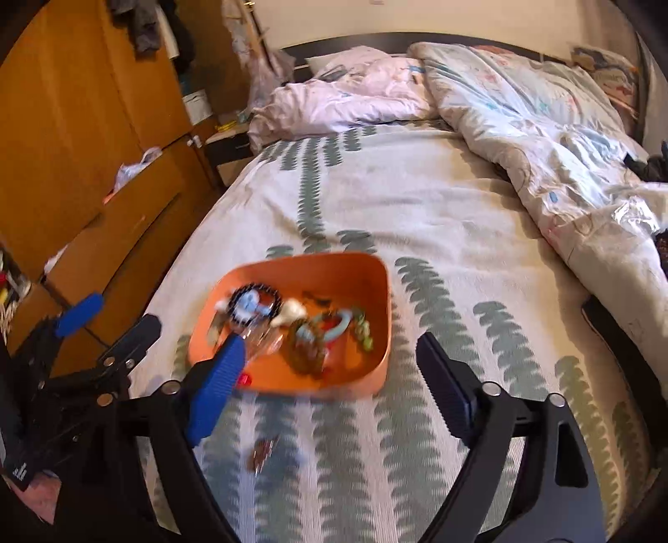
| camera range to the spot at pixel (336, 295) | 31.1cm |
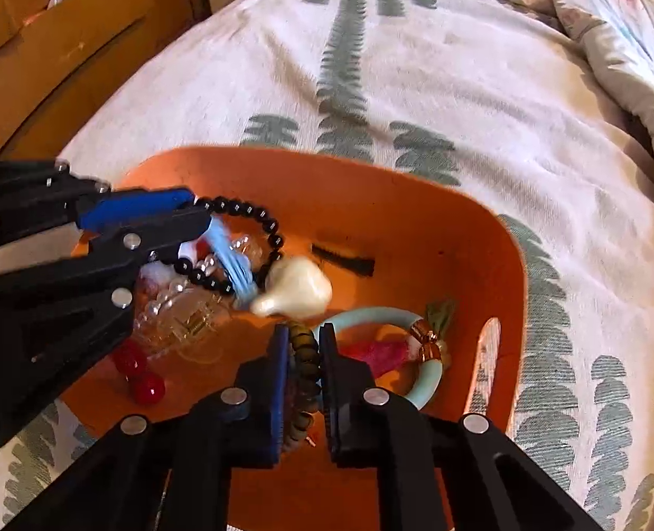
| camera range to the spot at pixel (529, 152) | 23.6cm |
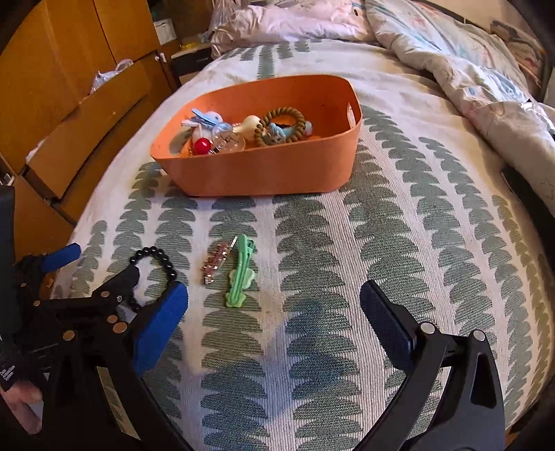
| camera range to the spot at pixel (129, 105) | 78.8cm |
